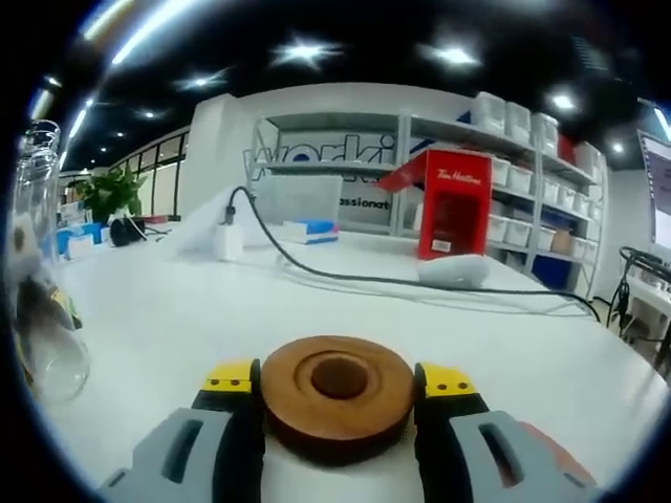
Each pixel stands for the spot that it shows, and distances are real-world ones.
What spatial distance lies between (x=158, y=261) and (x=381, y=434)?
463mm

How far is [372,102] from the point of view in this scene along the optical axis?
2.25 metres

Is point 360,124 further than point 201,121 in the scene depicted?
No

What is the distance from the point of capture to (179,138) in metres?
3.09

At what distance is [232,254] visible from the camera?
36.9cm

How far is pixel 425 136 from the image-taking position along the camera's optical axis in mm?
2157

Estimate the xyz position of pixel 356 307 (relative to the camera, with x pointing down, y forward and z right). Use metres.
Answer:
(0.054, 0.241, 0.012)

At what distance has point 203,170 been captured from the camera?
2487 millimetres

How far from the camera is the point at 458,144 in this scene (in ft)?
6.98

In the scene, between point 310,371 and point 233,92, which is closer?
point 310,371

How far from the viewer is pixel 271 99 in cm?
238.4

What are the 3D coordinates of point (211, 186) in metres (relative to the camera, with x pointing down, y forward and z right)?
(-0.996, 2.525, -1.841)

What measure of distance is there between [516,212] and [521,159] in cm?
69.2

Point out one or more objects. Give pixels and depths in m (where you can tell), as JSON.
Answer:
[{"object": "white table", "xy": [147, 315]}, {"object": "round wooden lid", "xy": [338, 394], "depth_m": 0.078}, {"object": "red box", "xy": [454, 214], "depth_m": 0.455}, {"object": "clear glass can", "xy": [37, 261]}, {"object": "black cable", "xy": [420, 281]}, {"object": "white adapter", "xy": [228, 239], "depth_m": 0.358}]

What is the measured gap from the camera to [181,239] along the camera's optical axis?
0.35 meters

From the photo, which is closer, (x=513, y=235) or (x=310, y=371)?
(x=310, y=371)

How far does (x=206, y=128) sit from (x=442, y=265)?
354.5cm

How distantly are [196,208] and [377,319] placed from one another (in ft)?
10.96
